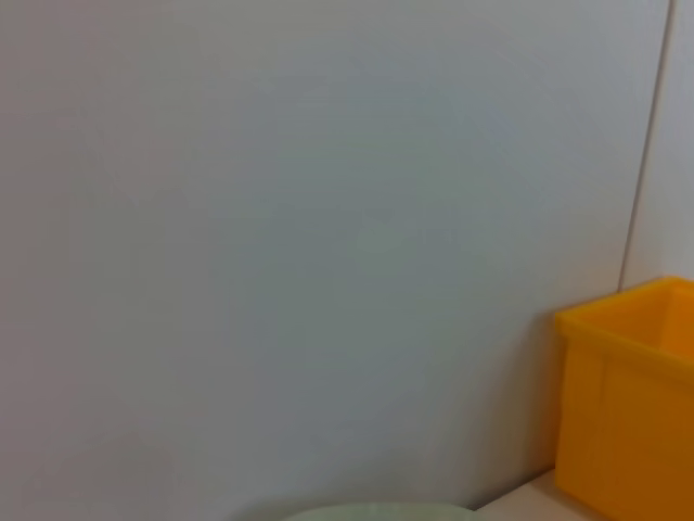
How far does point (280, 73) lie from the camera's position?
0.831 ft

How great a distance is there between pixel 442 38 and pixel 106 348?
0.629 ft

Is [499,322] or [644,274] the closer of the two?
[499,322]

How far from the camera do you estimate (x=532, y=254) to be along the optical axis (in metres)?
0.38

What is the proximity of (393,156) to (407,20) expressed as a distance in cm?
5.7

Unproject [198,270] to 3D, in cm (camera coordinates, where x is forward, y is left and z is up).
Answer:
(25.7, 5.5, -0.3)

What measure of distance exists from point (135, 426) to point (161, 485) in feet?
0.11

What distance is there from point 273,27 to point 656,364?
258 millimetres

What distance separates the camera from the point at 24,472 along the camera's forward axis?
24.0 centimetres

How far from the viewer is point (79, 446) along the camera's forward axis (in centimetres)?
25.0

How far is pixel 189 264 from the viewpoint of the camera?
25.4 centimetres

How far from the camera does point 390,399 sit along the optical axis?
0.34 metres

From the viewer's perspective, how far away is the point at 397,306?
32.6 cm

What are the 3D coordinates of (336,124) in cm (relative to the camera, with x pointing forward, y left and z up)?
(27.4, 0.1, 5.8)

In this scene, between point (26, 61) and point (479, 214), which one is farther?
point (479, 214)

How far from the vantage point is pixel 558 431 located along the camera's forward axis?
42.1 centimetres

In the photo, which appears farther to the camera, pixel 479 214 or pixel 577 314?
pixel 577 314
